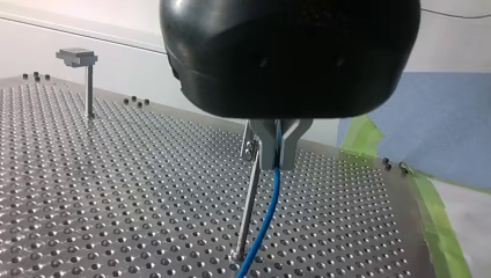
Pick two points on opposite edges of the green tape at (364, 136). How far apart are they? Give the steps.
Physical size ≈ 6.7 cm
Opposite edges: (348, 129), (379, 140)
Apparent size = sqrt((379 - 348)^2 + (140 - 129)^2) = 33 px
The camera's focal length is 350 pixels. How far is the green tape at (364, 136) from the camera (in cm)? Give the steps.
Distance from the camera = focal length * physical size / apparent size = 350 * 6.7 / 33 = 71.1 cm
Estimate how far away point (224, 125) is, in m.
0.699
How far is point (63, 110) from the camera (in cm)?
62.1
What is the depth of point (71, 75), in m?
1.304
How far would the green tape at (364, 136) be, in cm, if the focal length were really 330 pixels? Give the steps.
Distance from the camera = focal length * physical size / apparent size = 330 * 6.7 / 33 = 67.0 cm
